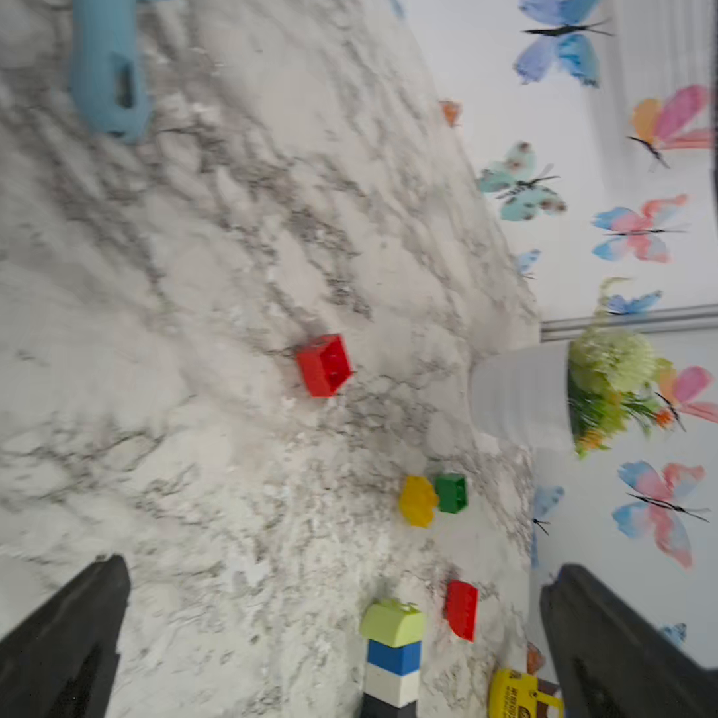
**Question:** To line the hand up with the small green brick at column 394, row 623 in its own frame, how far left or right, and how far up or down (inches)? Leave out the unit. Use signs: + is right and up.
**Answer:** (1.9, -9.9)

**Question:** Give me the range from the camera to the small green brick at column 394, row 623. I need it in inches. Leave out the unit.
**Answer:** 13.3

